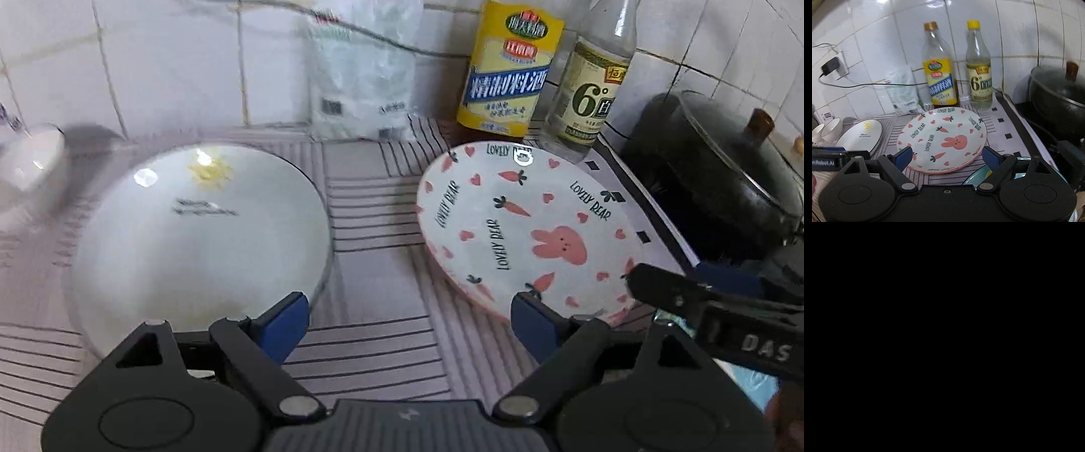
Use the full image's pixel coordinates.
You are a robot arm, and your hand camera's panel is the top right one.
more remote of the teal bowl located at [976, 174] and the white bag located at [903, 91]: The white bag.
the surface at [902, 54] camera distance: 14.5 inches.
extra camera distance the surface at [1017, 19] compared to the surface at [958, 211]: 10.4 inches.
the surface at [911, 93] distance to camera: 15.3 inches.
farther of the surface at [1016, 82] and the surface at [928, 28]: The surface at [1016, 82].
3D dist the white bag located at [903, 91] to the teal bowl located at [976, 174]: 12.2 inches.
